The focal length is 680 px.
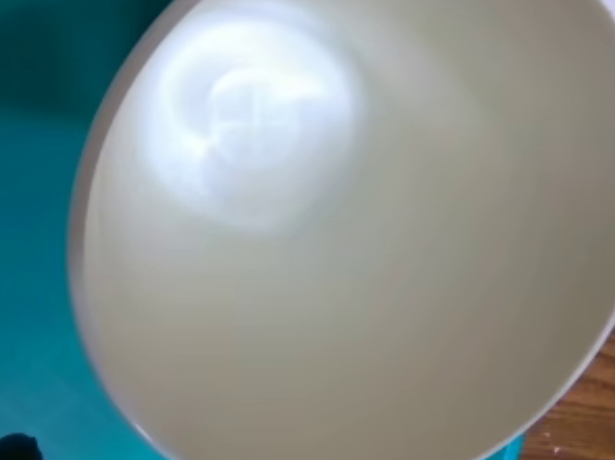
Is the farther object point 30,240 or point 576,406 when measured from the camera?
point 576,406

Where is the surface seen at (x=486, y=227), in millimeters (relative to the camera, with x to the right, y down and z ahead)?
(30, 0, 112)

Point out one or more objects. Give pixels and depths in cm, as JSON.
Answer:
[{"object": "white cup", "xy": [370, 215], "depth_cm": 13.1}]

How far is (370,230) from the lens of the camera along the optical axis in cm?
12.9

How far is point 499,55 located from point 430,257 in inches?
1.48

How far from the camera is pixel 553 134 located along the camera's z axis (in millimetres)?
99

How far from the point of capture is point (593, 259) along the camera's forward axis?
0.318 ft

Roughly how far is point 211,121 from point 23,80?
0.140 feet

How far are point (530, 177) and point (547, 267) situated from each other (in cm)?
1.4

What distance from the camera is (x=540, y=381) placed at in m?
0.097

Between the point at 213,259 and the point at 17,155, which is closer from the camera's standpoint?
the point at 213,259

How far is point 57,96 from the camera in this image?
0.145 m

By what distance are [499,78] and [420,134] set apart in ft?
0.077

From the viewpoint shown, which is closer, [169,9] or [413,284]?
[169,9]

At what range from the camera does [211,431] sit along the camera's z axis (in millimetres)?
88

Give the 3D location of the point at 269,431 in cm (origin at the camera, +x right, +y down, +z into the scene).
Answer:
(-0.5, 2.8, 9.5)

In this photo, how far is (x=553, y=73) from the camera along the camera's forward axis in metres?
0.092

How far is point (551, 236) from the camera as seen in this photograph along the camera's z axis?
0.102 m
